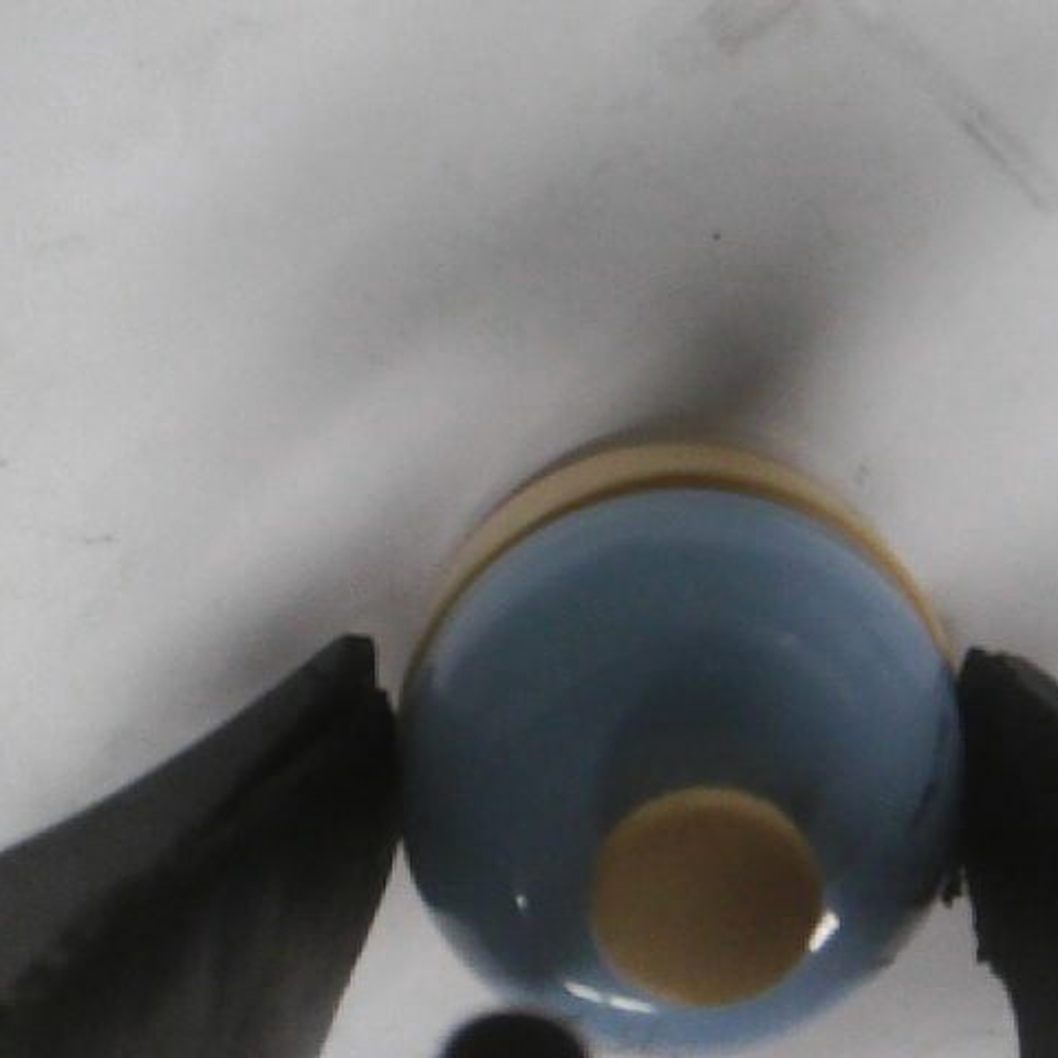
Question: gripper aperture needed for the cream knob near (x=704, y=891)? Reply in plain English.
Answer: 2.0 cm or so.

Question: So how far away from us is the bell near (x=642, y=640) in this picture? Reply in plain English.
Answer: The depth is 9.8 cm.

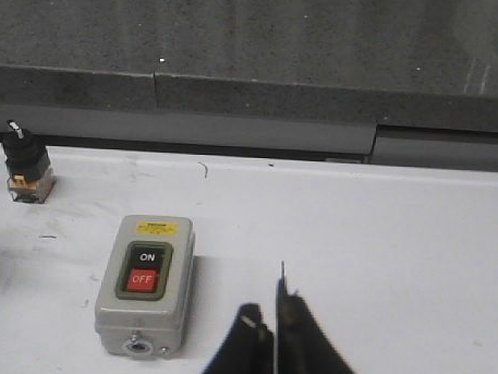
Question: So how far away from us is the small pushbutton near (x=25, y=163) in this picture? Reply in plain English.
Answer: The depth is 47.6 cm.

